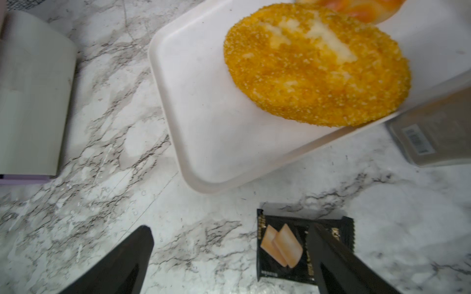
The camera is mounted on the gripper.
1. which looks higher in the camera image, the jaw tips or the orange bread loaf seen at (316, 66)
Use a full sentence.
In the camera image, the orange bread loaf seen at (316, 66) appears higher than the jaw tips.
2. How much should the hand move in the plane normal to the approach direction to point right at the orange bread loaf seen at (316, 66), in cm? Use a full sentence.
To center the orange bread loaf seen at (316, 66) on the tool axis, the gripper moves 6.2 cm right and 8.1 cm up.
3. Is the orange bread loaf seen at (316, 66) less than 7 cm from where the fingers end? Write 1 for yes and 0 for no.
0
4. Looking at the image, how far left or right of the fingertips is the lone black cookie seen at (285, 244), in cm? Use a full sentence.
Lining my fingers up with the lone black cookie seen at (285, 244) takes a sideways move of 4.7 cm right.
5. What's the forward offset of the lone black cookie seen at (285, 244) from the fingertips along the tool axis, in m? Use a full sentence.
In the gripper's forward direction, the gap from the tips to the lone black cookie seen at (285, 244) measures 0.026 m.
